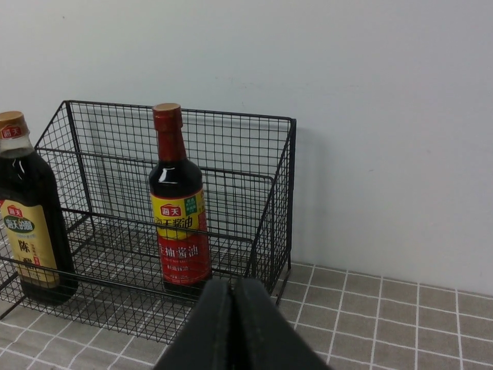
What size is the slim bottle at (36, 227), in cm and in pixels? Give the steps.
Actual size ≈ 25.3 cm
Opposite edges: (4, 113), (58, 304)
Apparent size = √((58 - 4)² + (304 - 113)²) = 198 px
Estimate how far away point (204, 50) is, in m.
0.625
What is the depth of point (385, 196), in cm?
62.8
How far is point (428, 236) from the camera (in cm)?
63.3
